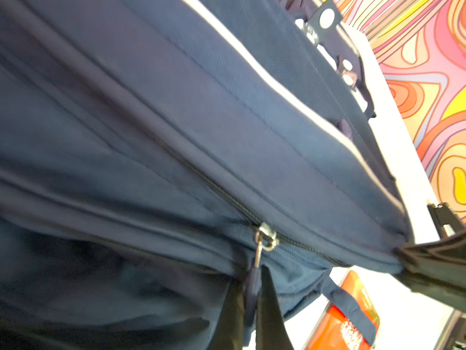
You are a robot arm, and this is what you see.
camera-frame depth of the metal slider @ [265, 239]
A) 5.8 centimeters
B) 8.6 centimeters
B) 8.6 centimeters
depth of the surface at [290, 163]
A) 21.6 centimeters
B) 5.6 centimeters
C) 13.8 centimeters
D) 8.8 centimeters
D) 8.8 centimeters
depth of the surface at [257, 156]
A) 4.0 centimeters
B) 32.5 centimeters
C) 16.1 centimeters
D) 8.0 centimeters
D) 8.0 centimeters
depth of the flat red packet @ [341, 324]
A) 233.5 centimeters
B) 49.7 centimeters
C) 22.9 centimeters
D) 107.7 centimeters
C) 22.9 centimeters
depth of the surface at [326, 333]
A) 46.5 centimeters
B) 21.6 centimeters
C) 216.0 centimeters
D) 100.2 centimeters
B) 21.6 centimeters
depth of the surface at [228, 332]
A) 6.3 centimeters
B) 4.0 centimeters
A) 6.3 centimeters
